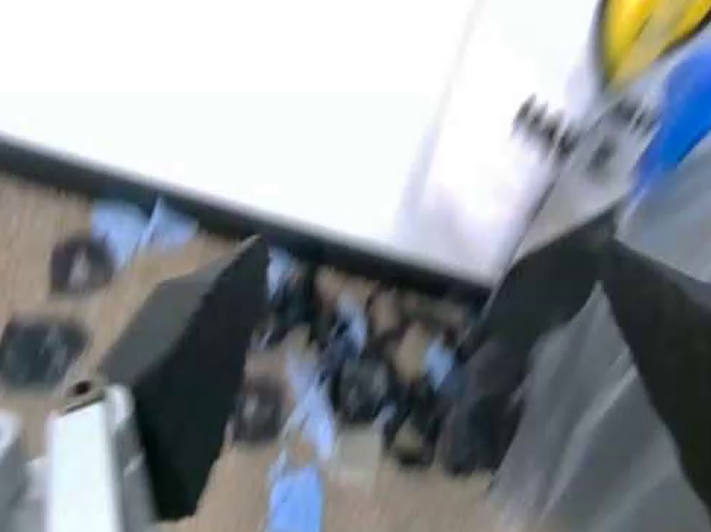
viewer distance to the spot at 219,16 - 46 centimeters.
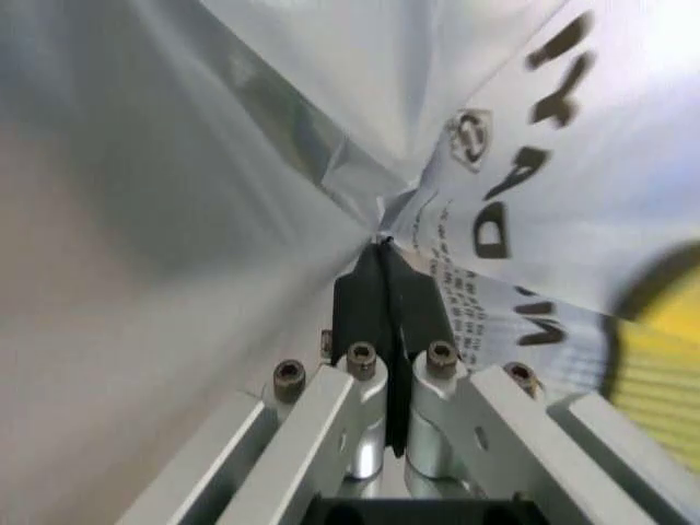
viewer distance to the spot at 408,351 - 9 centimeters.
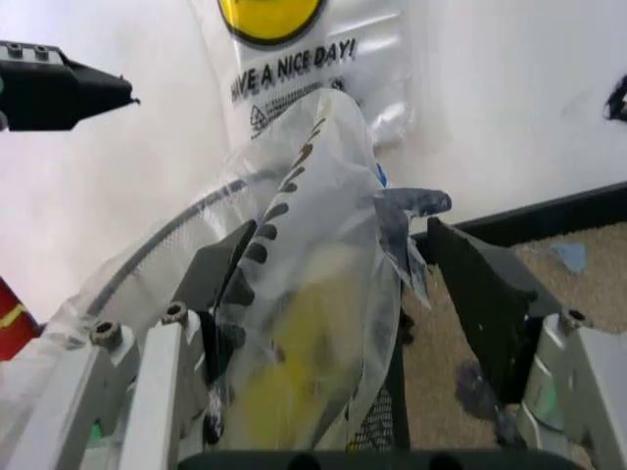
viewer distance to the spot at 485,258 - 9 centimeters.
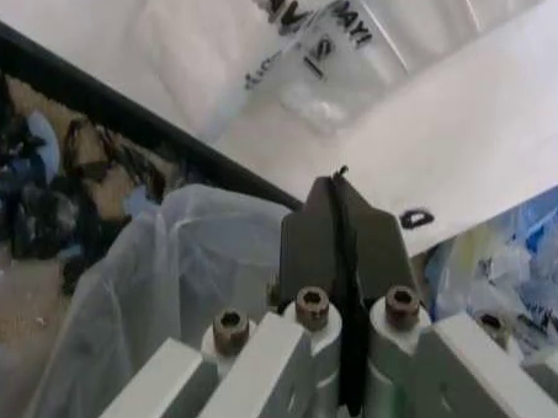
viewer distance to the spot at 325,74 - 41 centimeters.
